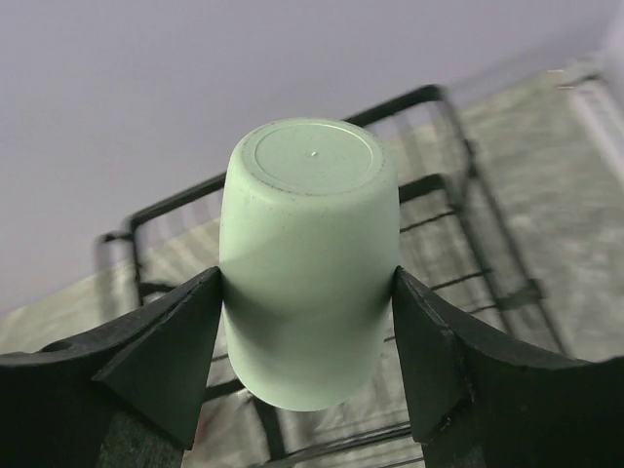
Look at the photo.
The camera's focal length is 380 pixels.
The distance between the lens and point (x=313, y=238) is 11 cm.
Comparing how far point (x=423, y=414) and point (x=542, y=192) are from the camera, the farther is point (x=542, y=192).
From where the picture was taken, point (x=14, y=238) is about 47 cm away.
